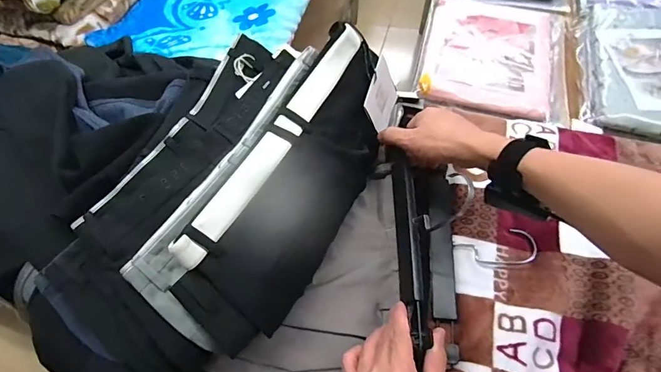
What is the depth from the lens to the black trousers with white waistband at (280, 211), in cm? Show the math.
Edges: (376, 60), (189, 313)
Actual span across the line of sight ≈ 39.1 cm
Span in pixels = √((376 - 189)² + (313 - 60)²) = 315 px
Focal length ≈ 370 px
Distance = focal length · actual span / span in pixels = 370 · 39.1 / 315 = 45.9 cm
